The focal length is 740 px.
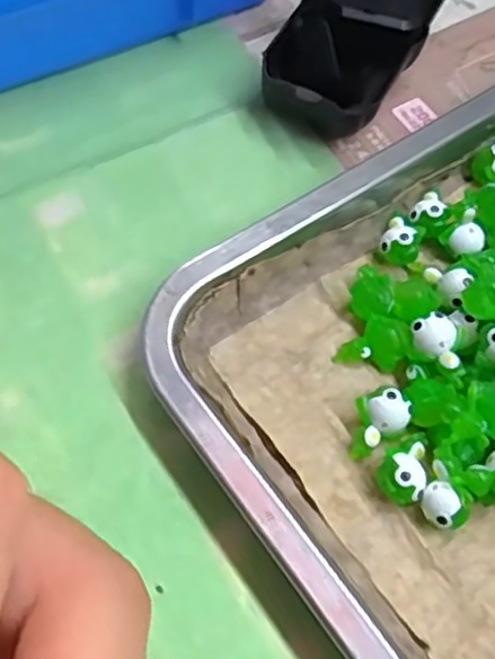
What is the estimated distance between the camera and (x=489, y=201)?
27.1 cm

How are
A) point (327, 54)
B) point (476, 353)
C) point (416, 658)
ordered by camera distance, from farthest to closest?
point (327, 54), point (476, 353), point (416, 658)

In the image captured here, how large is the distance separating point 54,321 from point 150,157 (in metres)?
0.082

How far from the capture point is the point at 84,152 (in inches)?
11.54

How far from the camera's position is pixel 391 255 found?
10.81 inches

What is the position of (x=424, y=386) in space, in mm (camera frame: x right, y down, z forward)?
(58, 19, 247)

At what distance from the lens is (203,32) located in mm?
333

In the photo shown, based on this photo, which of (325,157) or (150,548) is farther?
(325,157)

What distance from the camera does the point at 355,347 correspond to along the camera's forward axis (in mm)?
258

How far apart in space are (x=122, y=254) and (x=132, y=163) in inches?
1.65

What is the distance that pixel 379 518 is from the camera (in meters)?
0.239

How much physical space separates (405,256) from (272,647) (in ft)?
0.463

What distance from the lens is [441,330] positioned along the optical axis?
0.248 metres

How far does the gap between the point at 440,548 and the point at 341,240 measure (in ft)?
0.371

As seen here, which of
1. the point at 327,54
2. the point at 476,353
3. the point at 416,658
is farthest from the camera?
the point at 327,54

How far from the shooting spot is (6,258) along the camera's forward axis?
27.0cm

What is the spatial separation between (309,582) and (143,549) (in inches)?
2.05

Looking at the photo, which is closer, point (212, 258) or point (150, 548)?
point (150, 548)

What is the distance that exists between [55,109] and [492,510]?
22.8cm

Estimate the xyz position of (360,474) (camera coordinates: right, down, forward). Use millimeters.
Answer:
(36, 47, 243)

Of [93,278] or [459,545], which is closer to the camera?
[459,545]

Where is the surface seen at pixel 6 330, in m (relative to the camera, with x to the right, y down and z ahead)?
(-0.085, 0.000, 0.257)

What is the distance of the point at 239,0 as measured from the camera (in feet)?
1.094
